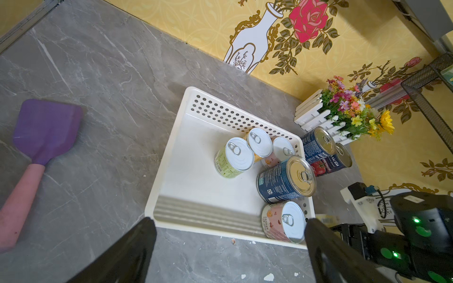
The approach depth from the fingertips to the purple spatula is about 180mm.
The approach depth from the fingertips to the dark blue metal can located at (318, 142) is about 324mm.
The approach depth from the fingertips to the green can located at (235, 158) is about 227mm.
The approach depth from the fingertips to the white holed basket located at (197, 201) is about 174mm.
With respect to the fingers, the dark blue metal can located at (318, 142) is located on the right.
To center on the purple spatula, the arm must translate left.
